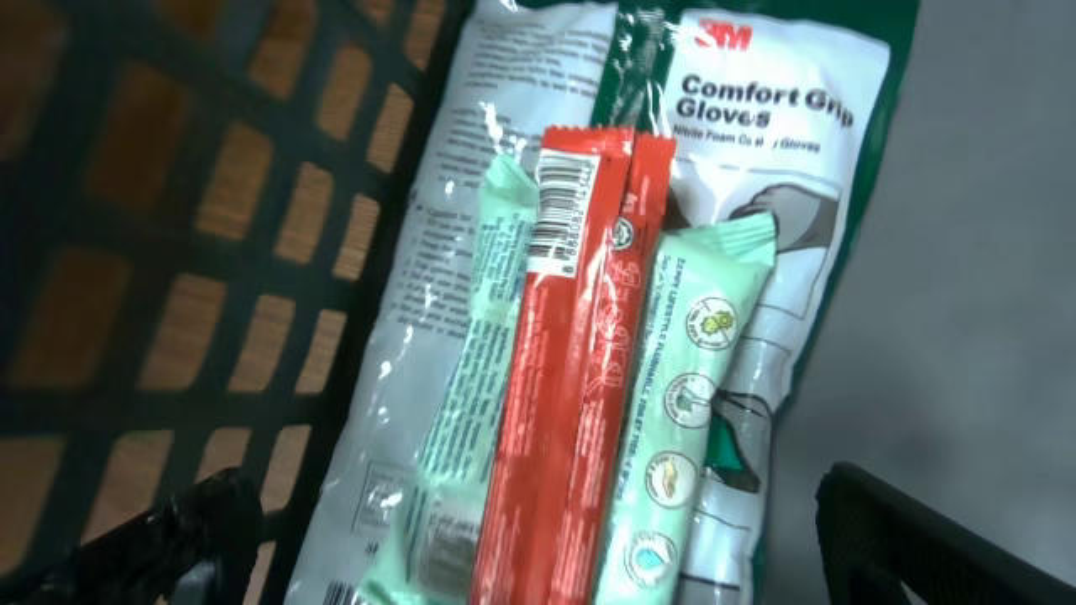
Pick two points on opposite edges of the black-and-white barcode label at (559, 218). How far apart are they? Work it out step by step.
Actual size: about 3.1 cm
Endpoints: (552, 274), (569, 153)
Size in pixels = sqrt((569 - 552)^2 + (274 - 153)^2) = 122 px
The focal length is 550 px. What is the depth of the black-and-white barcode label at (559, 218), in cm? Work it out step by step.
Distance = focal length * actual size / size in pixels = 550 * 3.1 / 122 = 14.0 cm
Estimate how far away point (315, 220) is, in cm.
14.9
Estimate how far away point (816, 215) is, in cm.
14.6
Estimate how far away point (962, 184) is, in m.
0.153
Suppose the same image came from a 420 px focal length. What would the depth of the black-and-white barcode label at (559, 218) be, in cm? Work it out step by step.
Distance = focal length * actual size / size in pixels = 420 * 3.1 / 122 = 10.7 cm
